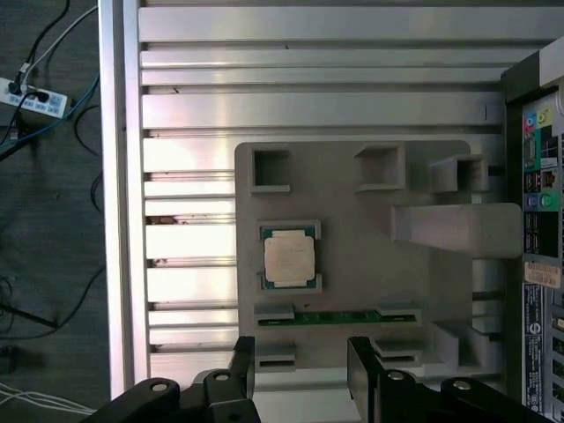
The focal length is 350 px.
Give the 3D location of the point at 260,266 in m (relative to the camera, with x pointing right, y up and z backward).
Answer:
(-0.018, -0.045, -0.314)

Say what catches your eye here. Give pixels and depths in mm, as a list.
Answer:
- thin green circuit strip (335,315): 315 mm
- tray (370,264): 320 mm
- cpu (289,257): 302 mm

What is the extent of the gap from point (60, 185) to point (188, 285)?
40.94 inches

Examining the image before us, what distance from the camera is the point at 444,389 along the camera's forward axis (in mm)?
102

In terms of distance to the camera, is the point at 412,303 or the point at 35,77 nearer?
the point at 412,303

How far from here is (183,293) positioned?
12.69 inches

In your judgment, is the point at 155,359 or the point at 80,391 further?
the point at 80,391

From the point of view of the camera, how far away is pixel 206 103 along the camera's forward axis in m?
0.319

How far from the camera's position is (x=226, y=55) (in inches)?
12.59

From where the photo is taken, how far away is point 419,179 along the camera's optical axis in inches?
12.57

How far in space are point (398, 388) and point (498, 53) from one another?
13.67 inches

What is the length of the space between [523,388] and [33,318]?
127.8 centimetres

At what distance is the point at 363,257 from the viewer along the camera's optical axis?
1.049 ft

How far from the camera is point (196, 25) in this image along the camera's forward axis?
12.53 inches

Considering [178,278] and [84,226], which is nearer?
[178,278]

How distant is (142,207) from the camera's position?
319 mm

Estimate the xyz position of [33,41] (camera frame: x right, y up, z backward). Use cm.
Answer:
(-80.7, 57.2, -113.0)

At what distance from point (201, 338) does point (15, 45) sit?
1314 mm
